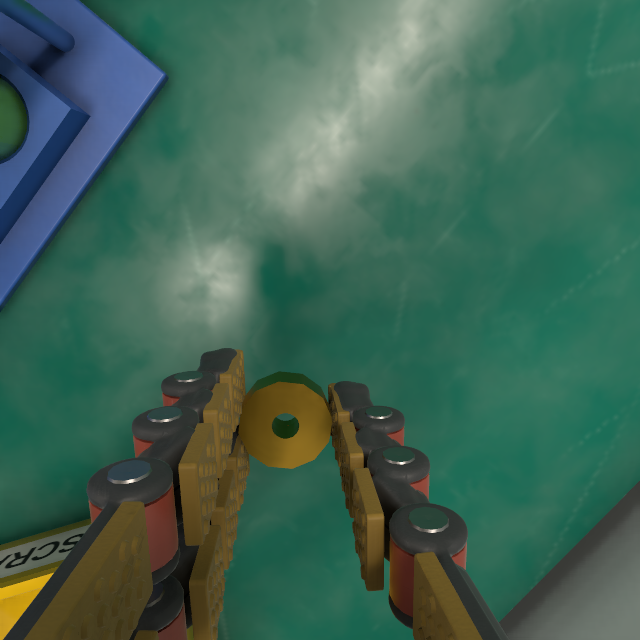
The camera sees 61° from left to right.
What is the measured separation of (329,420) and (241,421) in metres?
0.03

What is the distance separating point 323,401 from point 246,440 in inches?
1.08

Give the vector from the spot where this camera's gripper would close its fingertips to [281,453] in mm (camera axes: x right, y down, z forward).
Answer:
(-2, 8, 9)

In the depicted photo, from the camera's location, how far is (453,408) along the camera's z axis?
0.28 meters

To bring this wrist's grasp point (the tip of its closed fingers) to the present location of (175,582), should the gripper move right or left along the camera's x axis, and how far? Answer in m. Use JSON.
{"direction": "left", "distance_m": 0.019}

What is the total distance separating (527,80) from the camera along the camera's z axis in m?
0.25

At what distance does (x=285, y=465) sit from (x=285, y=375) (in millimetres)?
29

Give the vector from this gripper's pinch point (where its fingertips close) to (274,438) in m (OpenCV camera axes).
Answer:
(-0.005, 0.003, 0.007)

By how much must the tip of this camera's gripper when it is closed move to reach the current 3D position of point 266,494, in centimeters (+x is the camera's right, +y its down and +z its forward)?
(-1.9, 5.8, 12.5)

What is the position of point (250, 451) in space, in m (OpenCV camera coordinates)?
(-0.022, 0.042, 0.173)

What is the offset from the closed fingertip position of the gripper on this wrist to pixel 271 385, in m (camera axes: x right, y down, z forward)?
(-0.005, -0.015, 0.003)

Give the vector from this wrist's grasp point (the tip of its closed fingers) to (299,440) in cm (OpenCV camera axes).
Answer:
(0.3, 0.3, 0.8)

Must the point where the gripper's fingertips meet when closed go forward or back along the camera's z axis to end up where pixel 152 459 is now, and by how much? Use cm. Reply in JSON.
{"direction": "back", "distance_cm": 6.1}

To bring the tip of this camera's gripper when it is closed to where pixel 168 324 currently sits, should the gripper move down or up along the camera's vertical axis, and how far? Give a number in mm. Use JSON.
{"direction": "up", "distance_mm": 33}

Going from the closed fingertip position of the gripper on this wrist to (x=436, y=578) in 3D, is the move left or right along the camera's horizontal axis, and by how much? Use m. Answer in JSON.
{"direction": "right", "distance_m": 0.029}

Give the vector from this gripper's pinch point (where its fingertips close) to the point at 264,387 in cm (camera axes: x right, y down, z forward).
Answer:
(-0.7, -1.4, 0.3)

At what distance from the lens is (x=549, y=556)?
309mm

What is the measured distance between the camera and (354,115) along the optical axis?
0.25 meters

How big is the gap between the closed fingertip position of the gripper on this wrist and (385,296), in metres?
0.12

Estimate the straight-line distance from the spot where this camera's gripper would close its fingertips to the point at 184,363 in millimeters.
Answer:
122
